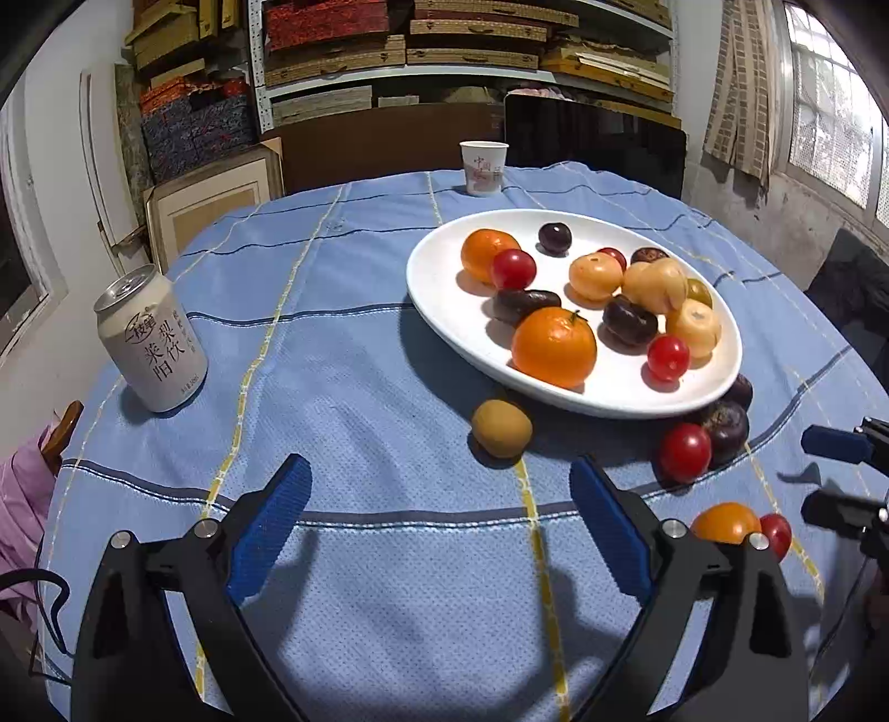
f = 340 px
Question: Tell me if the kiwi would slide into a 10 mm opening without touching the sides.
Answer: No

